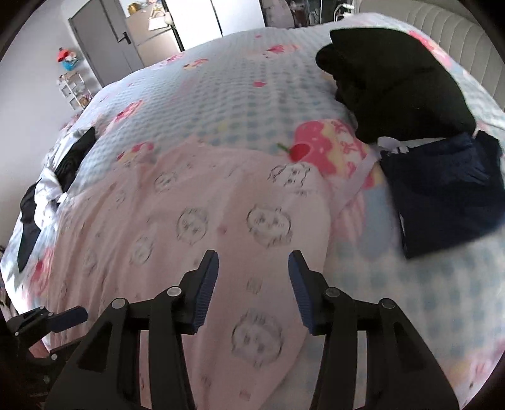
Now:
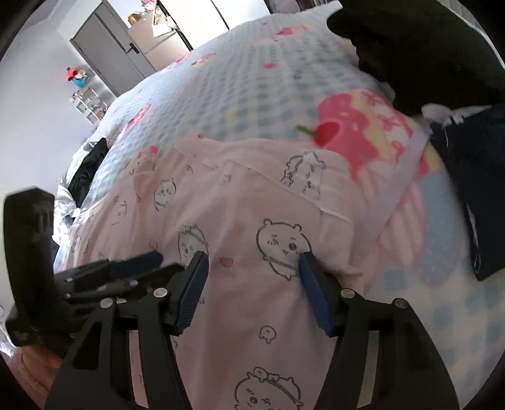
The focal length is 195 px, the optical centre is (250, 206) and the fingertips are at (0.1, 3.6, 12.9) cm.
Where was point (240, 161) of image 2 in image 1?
[234, 163]
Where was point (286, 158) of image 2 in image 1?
[271, 166]
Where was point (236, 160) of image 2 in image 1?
[231, 162]
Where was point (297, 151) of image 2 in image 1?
[279, 162]
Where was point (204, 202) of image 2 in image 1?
[205, 191]
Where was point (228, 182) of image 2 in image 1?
[224, 177]
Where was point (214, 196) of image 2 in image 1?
[213, 187]
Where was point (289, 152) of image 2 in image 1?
[274, 162]
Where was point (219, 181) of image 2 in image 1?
[217, 176]
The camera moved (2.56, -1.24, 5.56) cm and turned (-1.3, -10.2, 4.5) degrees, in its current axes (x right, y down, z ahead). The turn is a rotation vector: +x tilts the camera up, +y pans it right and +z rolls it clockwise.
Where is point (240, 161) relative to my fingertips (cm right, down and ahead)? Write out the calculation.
In image 1: (234, 163)
Lens distortion: small
Corrected for the turn = (234, 163) rotated by (1.3, 10.2, -4.5) degrees = (265, 158)
Disparity in x = 265 - 240 = 25 px
Pixels from centre = 265 - 250 = 15 px
Depth = (focal length * move right - pixels from centre * move ahead) / disparity = (195 * 2.56 - 15 * 5.56) / 25 = (499.2 - 83.4) / 25 = 415.8 / 25 = 16.6 cm
Right of the camera: about -0.9 cm
Down from the camera: about -4.0 cm
From the fingertips = (right, down, depth) - fingertips = (-0.9, -4.0, 16.6) - (0.1, 3.6, 12.9) = (-1.0, -7.6, 3.7) cm
Would closing now pinch that exact spot? no
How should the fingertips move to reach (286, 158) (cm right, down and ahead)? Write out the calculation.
In image 1: (271, 166)
Lens distortion: too large to triangulate
Estimated depth: about 14.3 cm
Right of the camera: about 2.7 cm
Down from the camera: about -3.7 cm
From the fingertips = (right, down, depth) - fingertips = (2.7, -3.7, 14.3) - (0.1, 3.6, 12.9) = (2.6, -7.3, 1.4) cm
Would closing now pinch that exact spot? no
